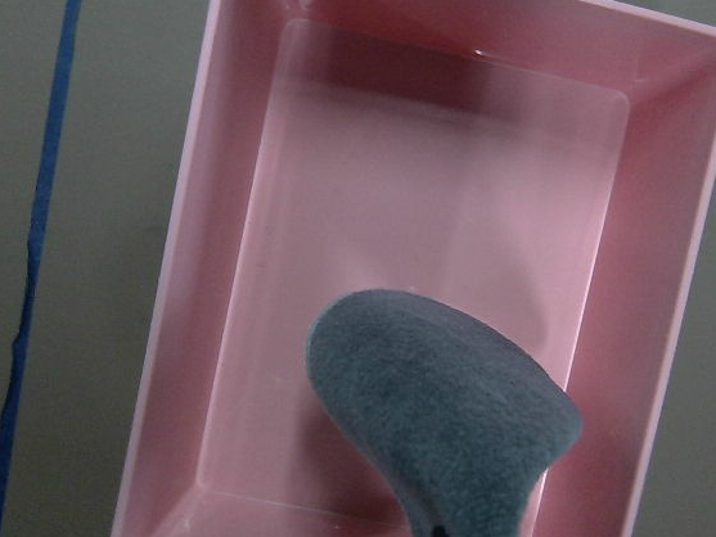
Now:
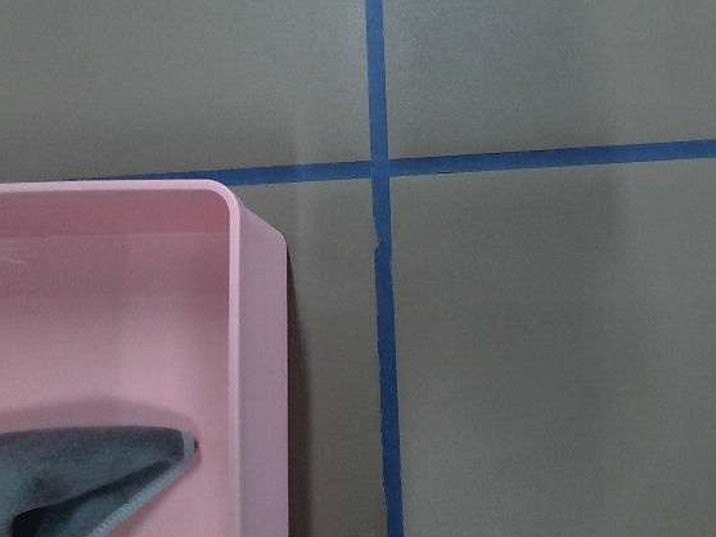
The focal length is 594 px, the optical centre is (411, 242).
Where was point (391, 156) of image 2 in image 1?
out of view
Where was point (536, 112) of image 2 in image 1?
out of view
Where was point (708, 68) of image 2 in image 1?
out of view
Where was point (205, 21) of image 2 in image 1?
out of view
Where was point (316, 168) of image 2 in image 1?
hidden
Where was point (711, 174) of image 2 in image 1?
out of view
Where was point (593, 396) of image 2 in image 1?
out of view
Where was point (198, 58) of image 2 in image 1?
out of view
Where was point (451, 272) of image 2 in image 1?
out of view
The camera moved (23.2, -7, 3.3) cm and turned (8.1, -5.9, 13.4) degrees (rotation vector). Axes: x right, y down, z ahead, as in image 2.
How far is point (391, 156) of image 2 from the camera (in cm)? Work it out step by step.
In image 1: out of view, so can't triangulate
Depth by eye ≈ 34.3 cm
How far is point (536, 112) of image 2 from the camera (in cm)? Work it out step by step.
In image 1: out of view, so can't triangulate
Depth by eye ≈ 34.0 cm
